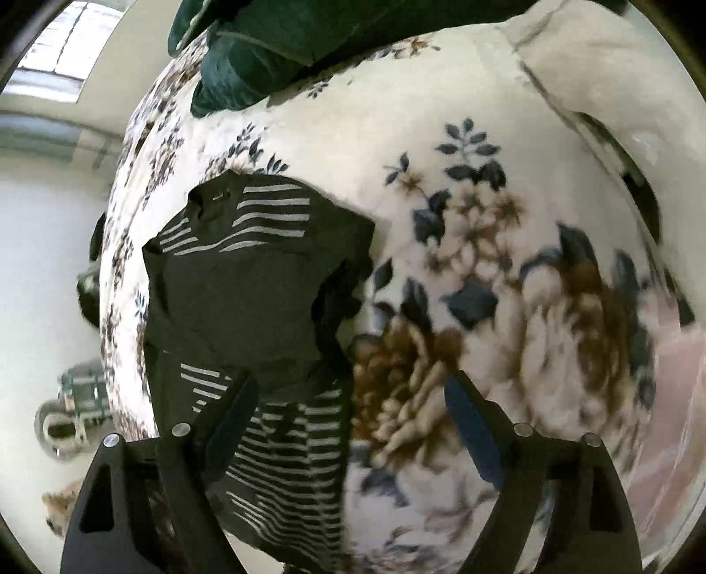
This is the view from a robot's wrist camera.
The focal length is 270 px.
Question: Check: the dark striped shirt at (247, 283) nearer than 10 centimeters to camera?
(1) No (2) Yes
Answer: (1)

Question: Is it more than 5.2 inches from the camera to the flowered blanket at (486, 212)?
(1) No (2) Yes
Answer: (2)

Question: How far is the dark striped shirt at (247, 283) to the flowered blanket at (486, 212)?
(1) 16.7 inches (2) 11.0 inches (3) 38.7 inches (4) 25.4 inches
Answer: (2)

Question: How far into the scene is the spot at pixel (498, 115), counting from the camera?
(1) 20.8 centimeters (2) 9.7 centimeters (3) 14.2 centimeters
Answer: (1)

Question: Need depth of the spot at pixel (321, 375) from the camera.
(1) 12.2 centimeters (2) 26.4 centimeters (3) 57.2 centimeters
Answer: (2)

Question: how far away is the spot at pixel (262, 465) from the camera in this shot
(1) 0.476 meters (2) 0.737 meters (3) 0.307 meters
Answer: (3)

